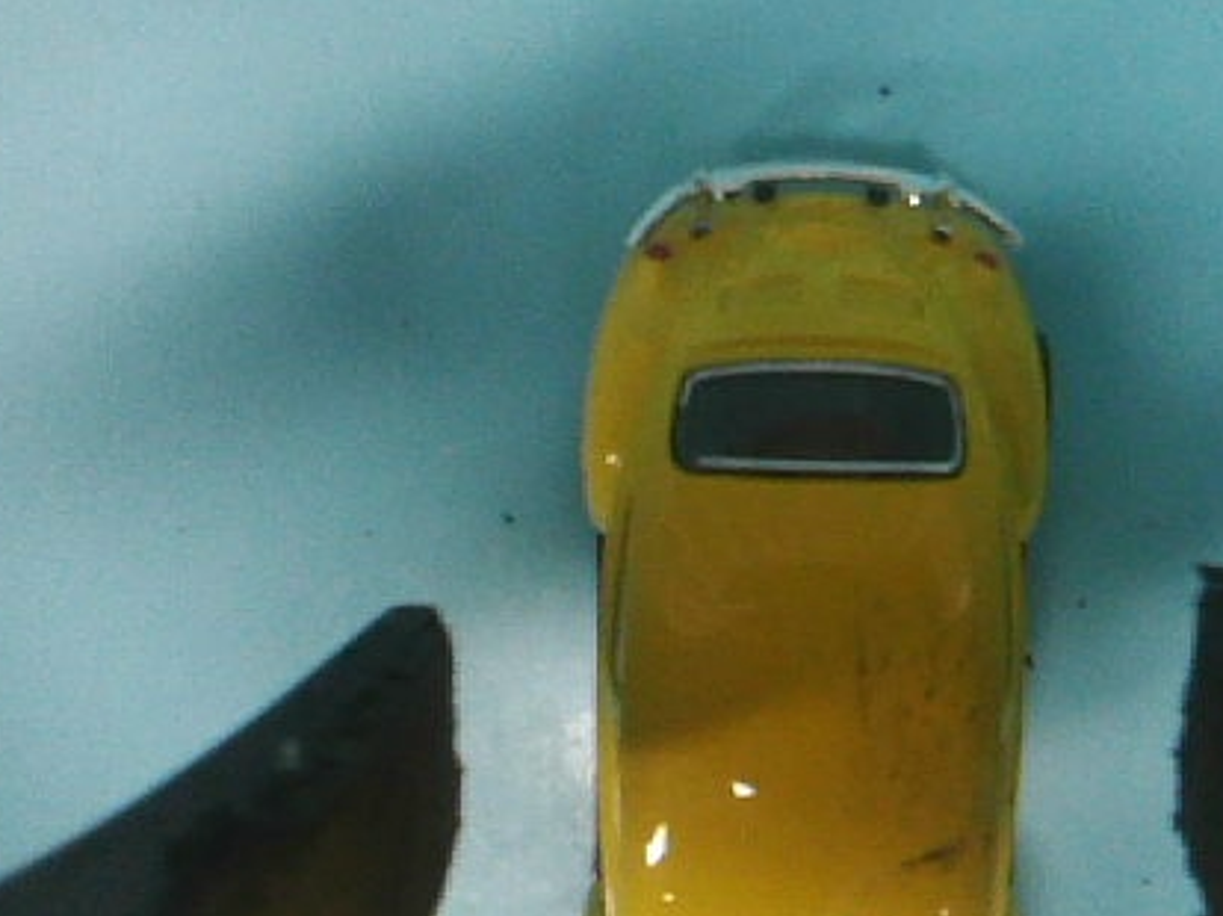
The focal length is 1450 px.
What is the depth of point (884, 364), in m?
0.127
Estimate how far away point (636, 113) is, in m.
0.155
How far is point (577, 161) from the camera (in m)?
0.155
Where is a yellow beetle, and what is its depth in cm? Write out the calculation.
Pixel: (816, 426)
Opposite edges: (600, 643), (1025, 651)
Apparent size = √((1025 - 600)² + (651 - 643)²) = 425 px
Real size ≈ 3.6 cm
Depth = focal length × real size / apparent size = 1450 × 3.6 / 425 = 12.3 cm
